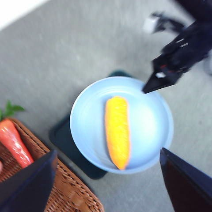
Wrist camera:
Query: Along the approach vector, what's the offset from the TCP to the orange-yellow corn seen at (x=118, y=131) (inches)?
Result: 9.7
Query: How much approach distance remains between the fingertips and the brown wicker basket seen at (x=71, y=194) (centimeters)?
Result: 19.3
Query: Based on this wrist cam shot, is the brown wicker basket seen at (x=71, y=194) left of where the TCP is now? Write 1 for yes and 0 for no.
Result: 1
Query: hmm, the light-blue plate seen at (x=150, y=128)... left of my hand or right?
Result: right
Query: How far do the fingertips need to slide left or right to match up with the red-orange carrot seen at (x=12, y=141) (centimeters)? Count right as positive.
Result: -19.4
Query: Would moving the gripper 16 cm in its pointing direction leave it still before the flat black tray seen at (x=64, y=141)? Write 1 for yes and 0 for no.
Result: 1
